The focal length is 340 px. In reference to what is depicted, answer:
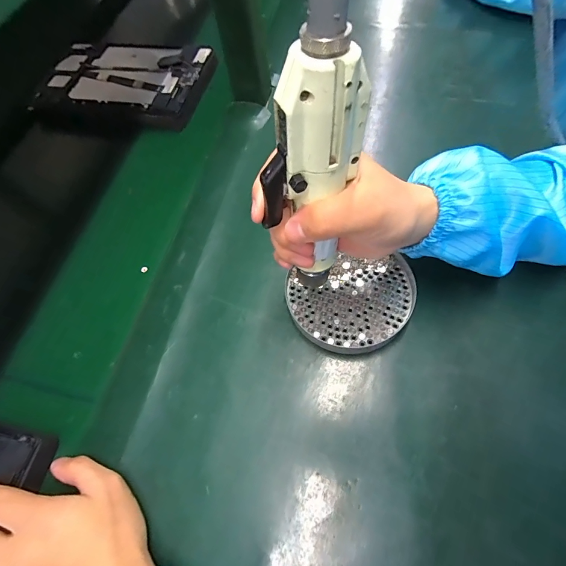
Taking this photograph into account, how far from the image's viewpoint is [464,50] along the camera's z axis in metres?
0.481

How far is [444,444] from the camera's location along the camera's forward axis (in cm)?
25.9

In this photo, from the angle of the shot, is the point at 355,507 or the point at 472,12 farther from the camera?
the point at 472,12

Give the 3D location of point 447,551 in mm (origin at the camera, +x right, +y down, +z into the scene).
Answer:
(112, 183, 231)

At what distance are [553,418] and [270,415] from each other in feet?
0.713

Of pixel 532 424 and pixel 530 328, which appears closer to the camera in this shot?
pixel 532 424

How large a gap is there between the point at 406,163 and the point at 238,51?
25.5 cm

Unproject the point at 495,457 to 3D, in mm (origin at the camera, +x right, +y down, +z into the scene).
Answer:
(158, 130, 252)

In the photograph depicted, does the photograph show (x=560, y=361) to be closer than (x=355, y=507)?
No

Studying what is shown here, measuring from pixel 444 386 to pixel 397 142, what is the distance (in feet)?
1.071

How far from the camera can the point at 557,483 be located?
9.53 inches

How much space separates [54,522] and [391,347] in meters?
0.272

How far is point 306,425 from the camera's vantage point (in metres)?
0.276

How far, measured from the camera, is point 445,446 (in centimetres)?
25.8

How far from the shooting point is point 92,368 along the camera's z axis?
1.047 feet

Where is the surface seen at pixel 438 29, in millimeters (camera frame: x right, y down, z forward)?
(235, -383, 513)

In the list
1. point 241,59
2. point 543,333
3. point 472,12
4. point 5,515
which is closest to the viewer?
point 5,515

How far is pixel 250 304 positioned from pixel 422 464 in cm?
19.2

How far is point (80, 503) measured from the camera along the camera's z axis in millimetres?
231

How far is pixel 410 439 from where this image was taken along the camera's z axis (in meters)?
0.264

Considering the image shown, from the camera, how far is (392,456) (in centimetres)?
26.1

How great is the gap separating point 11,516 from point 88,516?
0.048 m

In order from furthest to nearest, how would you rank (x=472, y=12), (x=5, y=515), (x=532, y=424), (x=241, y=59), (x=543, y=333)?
1. (x=472, y=12)
2. (x=241, y=59)
3. (x=543, y=333)
4. (x=532, y=424)
5. (x=5, y=515)
